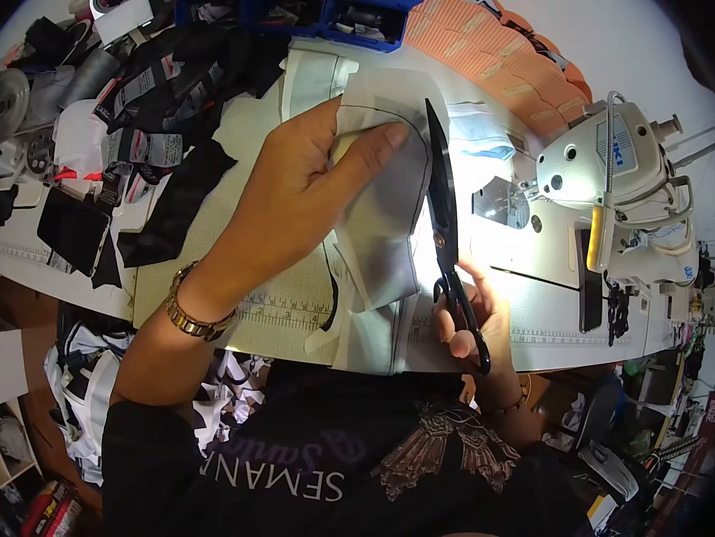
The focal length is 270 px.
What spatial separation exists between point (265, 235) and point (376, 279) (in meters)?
0.123

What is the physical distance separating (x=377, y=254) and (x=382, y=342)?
9.0cm

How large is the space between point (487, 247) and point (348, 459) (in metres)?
0.263

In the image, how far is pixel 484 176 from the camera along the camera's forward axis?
300 mm

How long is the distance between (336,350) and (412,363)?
0.263 ft

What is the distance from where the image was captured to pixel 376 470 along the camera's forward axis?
6.77 inches

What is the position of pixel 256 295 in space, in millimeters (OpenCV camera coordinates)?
(-93, 25, 240)

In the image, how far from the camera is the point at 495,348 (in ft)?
0.674

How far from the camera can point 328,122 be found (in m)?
0.115

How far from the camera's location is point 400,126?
5.01 inches

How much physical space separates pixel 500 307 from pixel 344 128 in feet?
0.613

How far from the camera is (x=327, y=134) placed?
0.387 ft

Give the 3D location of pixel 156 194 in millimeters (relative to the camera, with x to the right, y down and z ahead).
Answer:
(-206, -80, 220)

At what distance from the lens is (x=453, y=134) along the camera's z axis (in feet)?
0.951

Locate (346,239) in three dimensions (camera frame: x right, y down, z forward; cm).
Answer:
(-0.8, -2.2, 20.9)

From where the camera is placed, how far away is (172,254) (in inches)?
8.53

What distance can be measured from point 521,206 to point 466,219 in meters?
0.099

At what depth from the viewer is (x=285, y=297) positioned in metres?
0.246
